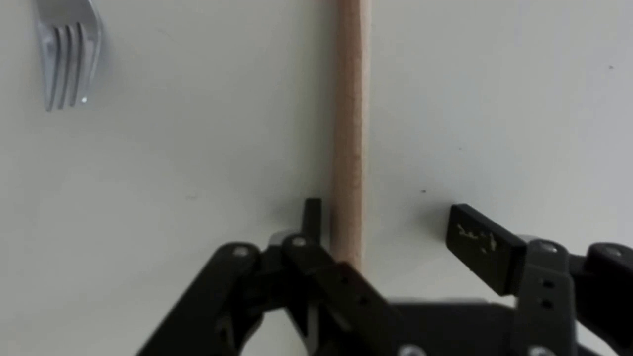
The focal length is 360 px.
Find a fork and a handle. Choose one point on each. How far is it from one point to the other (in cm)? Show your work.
Fork: pixel (68, 55), depth ≈ 15.6 cm
Handle: pixel (348, 123), depth ≈ 15.4 cm
Difference in the image plane ≈ 12.4 cm
Depth difference = 15.6 - 15.4 = 0.2 cm
Distance = √(difference in the image plane² + depth difference²) = √(12.4² + 0.2²) = 12.4 cm
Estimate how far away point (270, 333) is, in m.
0.181
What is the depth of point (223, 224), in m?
0.170
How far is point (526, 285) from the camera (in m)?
0.093
